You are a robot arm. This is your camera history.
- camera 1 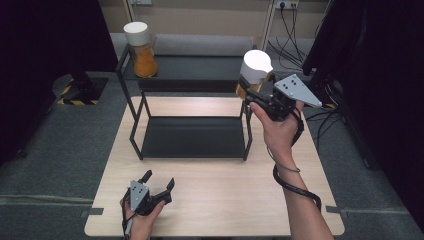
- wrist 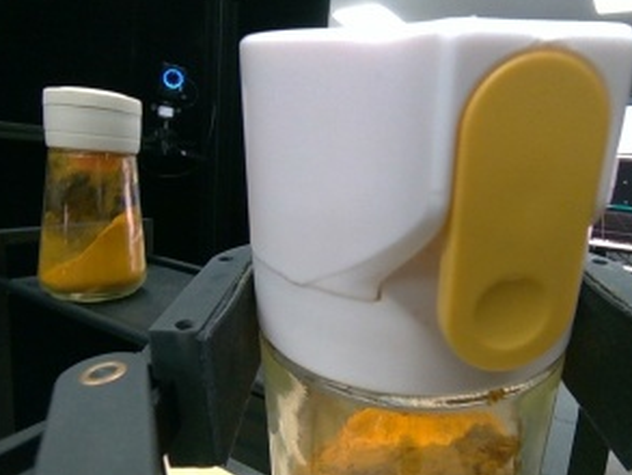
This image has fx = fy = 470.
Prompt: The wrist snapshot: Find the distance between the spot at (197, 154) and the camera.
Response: ~139.5cm

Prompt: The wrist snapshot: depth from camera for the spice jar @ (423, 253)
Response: ~6.2cm

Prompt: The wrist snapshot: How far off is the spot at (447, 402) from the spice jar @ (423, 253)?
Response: ~2.5cm

